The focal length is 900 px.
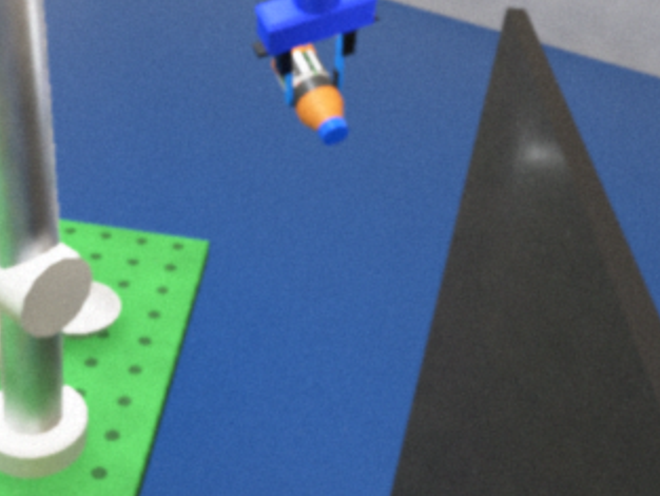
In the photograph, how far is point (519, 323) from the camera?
0.769m

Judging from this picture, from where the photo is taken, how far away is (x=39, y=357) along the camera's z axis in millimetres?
754

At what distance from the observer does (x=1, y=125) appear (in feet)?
2.032

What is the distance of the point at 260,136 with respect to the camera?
2.794 m

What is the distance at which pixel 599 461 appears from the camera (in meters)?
0.552
